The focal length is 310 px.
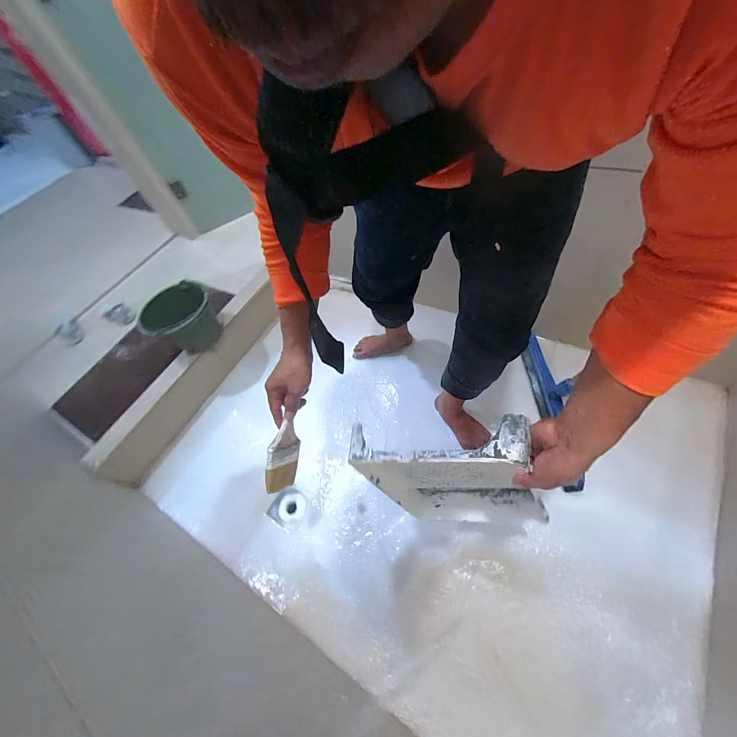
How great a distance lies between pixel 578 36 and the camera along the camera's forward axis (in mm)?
162

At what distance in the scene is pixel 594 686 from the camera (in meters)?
0.660

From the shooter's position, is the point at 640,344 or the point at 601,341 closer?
the point at 640,344

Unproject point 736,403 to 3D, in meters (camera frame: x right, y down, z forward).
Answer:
(0.997, 0.094, 0.852)

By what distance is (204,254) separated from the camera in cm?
206.9

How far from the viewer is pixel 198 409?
123.5 cm

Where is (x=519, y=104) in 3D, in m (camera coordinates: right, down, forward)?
(0.097, -0.171, 0.203)

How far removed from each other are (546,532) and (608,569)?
14.9 cm

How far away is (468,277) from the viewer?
64.7 centimetres

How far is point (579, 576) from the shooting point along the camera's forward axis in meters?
0.765

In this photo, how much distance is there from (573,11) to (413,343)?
1.072m

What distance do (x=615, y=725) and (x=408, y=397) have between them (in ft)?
2.812

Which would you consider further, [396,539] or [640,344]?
[396,539]

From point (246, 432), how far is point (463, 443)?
810mm

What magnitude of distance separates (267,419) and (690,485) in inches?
52.22

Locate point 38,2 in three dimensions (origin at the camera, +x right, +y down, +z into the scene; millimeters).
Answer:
(-1276, -1416, 1218)

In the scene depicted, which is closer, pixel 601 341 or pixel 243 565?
pixel 601 341

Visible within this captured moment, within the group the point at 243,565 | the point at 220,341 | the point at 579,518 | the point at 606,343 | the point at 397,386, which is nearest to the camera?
the point at 606,343

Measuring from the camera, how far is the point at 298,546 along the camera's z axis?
36.65 inches

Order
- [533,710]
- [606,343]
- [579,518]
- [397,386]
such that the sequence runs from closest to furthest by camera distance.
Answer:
[606,343] < [533,710] < [579,518] < [397,386]

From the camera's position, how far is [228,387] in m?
1.303

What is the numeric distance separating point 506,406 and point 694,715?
71.6cm

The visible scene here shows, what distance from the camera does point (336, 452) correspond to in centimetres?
107.1
